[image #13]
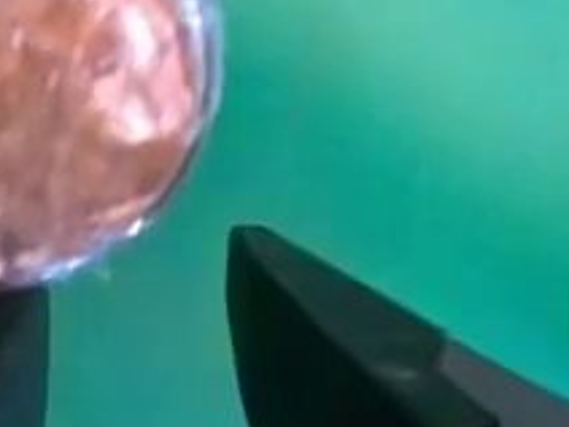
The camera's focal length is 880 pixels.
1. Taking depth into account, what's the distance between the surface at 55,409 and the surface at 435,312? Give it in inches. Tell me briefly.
Best guess: 2.5 inches.
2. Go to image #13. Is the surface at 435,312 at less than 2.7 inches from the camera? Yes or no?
no
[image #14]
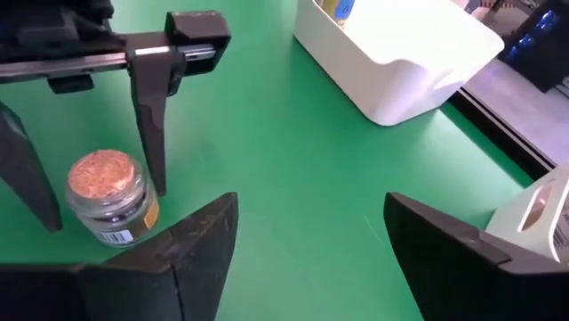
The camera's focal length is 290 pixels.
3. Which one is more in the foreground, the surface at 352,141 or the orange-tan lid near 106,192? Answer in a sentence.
It looks like the orange-tan lid near 106,192 is nearer.
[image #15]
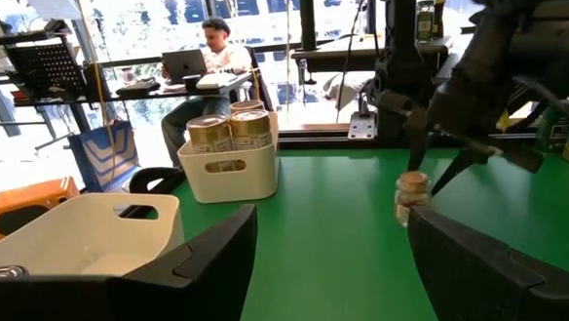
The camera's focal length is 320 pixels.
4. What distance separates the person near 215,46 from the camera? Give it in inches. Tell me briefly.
Estimated at 101.6 inches.
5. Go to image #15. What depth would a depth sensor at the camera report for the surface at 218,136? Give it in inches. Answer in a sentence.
I'd say 17.7 inches.
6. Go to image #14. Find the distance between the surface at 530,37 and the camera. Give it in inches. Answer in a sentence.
That's 86.5 inches.
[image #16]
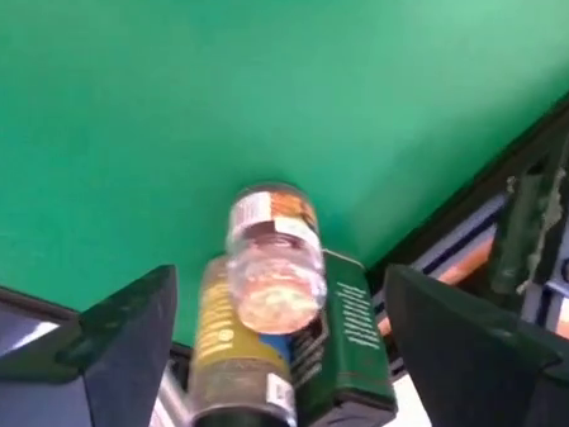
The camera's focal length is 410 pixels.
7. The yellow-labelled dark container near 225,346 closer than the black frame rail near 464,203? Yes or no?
yes
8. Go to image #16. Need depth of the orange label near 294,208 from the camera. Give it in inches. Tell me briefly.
Approximately 7.1 inches.
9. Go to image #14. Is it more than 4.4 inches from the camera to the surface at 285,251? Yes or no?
yes
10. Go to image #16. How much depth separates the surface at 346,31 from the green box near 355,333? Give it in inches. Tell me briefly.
Something like 1.1 inches.
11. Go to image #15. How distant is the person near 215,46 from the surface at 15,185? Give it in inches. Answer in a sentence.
They're about 81.7 inches apart.
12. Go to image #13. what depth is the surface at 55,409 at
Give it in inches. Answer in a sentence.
Its depth is about 5.5 inches.
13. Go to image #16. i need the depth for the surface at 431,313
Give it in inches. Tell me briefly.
About 3.6 inches.
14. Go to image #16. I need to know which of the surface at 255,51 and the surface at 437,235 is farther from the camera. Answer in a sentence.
The surface at 437,235 is deeper.
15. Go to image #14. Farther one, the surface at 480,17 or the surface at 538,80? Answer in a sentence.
The surface at 480,17 is further.
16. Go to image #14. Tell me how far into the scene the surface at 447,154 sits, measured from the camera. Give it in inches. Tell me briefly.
Around 11.8 inches.
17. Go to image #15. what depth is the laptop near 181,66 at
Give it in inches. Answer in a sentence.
It's roughly 86.8 inches from the lens.
